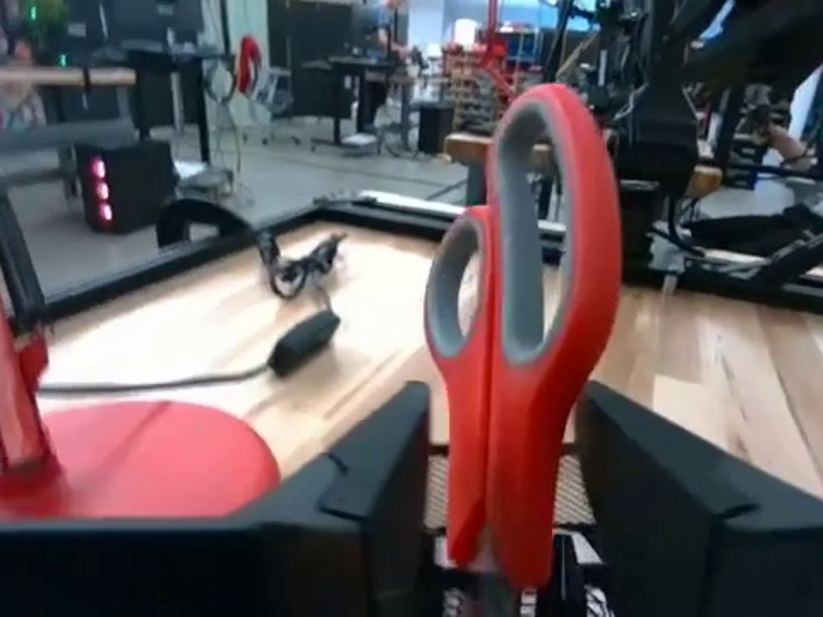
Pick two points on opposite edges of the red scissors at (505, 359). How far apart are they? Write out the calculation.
Physical span ≈ 9.0 cm
Opposite edges: (455, 560), (573, 91)
Span in the image = sqrt((573 - 455)^2 + (560 - 91)^2) = 484 px
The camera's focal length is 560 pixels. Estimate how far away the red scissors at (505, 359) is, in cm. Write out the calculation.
Distance = focal length * physical span / span in the image = 560 * 9.0 / 484 = 10.4 cm
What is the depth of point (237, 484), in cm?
23.3
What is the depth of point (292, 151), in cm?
500.0
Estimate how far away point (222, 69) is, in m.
4.17
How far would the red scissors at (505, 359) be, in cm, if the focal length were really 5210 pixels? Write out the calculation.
Distance = focal length * physical span / span in the image = 5210 * 9.0 / 484 = 96.9 cm
